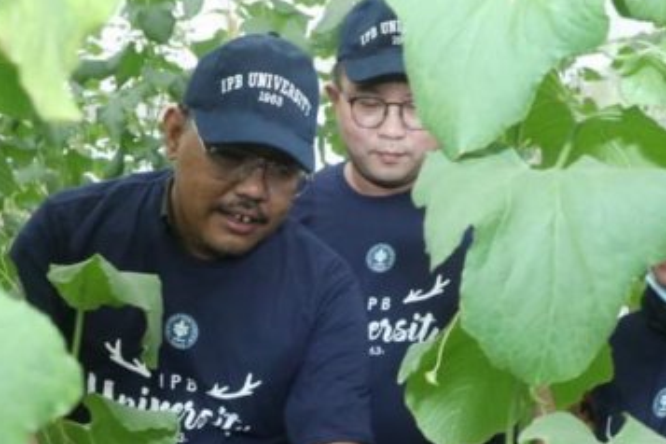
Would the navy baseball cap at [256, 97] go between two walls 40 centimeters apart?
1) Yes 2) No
1
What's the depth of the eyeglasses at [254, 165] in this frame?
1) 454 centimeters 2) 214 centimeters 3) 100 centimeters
2
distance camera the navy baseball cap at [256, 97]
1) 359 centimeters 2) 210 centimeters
2
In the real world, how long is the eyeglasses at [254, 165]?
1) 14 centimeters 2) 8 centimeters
1
